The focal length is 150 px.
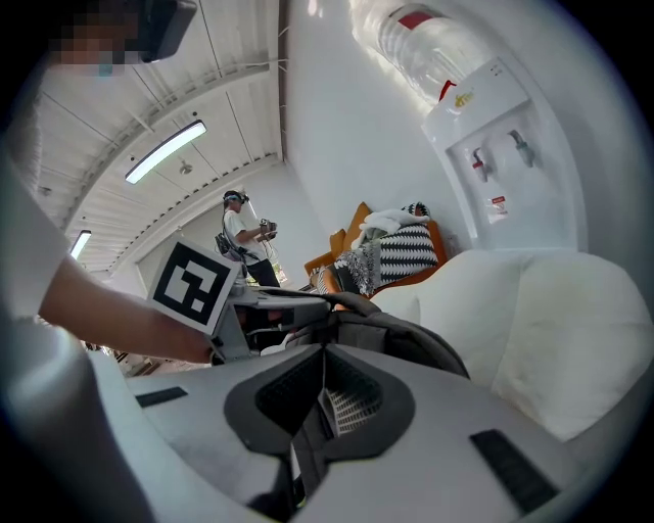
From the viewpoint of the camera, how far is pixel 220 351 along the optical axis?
0.358 ft

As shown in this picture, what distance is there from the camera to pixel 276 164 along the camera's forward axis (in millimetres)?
2677

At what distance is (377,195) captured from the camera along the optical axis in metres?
1.058

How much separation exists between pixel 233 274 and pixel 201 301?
3.3cm

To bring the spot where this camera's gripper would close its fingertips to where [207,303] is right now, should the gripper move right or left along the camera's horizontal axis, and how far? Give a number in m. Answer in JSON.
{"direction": "left", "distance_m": 0.085}

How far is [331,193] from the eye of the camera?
1.757 m

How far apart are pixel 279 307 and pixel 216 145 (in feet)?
9.740

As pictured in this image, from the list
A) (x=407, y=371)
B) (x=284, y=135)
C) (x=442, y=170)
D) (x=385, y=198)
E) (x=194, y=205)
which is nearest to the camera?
(x=407, y=371)

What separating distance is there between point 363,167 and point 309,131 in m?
0.997

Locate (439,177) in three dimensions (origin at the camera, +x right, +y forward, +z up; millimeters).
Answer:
(527, 569, 433)

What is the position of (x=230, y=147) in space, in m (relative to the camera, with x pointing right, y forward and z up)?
(-1.579, 1.894, 1.988)

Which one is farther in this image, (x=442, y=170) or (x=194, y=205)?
(x=194, y=205)

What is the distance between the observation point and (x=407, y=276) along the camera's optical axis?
618 mm

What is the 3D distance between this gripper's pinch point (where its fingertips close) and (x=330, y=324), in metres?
0.083

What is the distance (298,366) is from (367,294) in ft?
1.794

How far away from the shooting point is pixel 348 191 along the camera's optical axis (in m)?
1.385

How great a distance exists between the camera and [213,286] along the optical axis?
104 mm

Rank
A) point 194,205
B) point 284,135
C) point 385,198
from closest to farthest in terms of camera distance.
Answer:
point 385,198 < point 284,135 < point 194,205

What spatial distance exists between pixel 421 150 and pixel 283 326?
0.908 m

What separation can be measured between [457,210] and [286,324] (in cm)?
83.9

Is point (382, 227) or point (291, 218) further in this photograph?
point (291, 218)

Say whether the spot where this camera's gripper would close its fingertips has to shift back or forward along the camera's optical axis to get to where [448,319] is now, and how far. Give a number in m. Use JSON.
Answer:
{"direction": "forward", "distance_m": 0.155}

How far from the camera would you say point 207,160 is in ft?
6.127

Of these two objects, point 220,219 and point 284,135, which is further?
point 220,219

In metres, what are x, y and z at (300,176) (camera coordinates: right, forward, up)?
(-0.464, 2.460, 1.639)

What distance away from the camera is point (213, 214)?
2.657 m

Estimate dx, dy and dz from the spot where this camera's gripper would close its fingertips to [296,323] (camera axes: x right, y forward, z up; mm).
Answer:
(-26, 57, -6)
